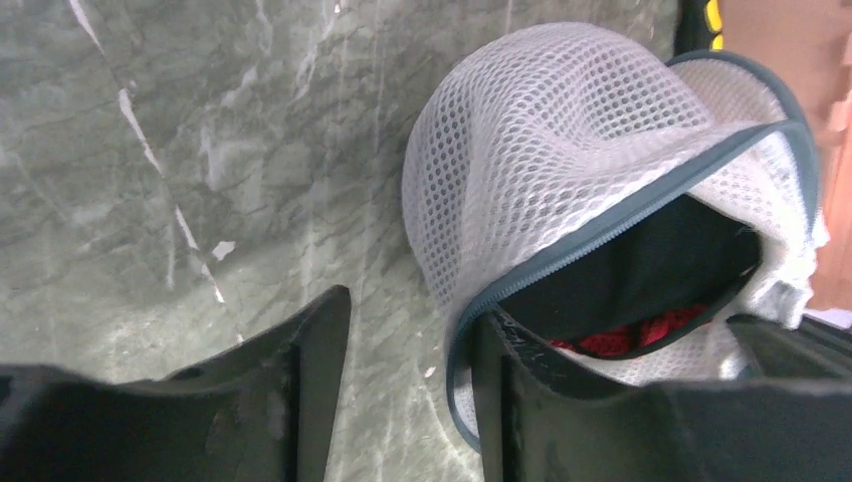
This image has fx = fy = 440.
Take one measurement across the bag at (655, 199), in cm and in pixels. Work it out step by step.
Real size ≈ 14.5 cm
Edge pixels: (417, 259), (816, 159)
Size in the image = √((816 - 417)² + (259 - 159)²) = 411 px
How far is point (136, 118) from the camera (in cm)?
14.0
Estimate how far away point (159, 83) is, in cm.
14.2
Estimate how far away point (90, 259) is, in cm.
14.2
